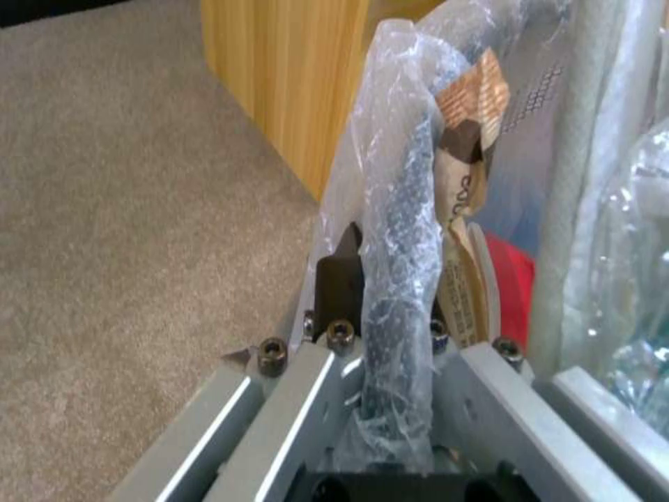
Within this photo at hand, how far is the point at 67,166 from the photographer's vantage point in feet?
1.681

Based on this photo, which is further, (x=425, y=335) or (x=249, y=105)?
(x=249, y=105)

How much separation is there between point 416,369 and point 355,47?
36.6 centimetres

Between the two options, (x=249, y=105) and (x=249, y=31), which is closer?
(x=249, y=31)

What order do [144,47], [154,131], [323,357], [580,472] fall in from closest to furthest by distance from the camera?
1. [580,472]
2. [323,357]
3. [154,131]
4. [144,47]

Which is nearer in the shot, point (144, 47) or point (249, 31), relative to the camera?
point (249, 31)

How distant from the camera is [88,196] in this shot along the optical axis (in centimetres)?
49.5

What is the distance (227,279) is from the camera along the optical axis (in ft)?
1.528

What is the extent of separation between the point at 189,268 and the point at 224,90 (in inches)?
12.95

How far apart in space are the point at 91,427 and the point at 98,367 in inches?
2.00

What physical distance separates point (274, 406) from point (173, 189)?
20.46 inches

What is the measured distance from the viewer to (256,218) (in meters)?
0.524

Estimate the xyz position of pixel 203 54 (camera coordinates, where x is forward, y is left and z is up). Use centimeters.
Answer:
(71.7, 27.6, 31.3)

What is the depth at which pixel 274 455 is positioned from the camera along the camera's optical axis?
0.218 feet

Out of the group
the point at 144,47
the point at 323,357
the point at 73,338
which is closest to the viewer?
the point at 323,357

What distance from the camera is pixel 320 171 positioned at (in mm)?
532

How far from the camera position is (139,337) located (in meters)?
0.408

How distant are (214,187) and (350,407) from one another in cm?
49.9

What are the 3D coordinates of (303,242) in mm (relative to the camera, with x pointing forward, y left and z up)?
(514, 46, 10)

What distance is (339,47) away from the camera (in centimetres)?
41.6

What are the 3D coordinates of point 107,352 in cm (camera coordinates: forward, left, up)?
(39.4, 26.4, -8.8)

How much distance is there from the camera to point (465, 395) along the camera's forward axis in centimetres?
8.7

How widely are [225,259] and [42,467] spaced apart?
0.251m
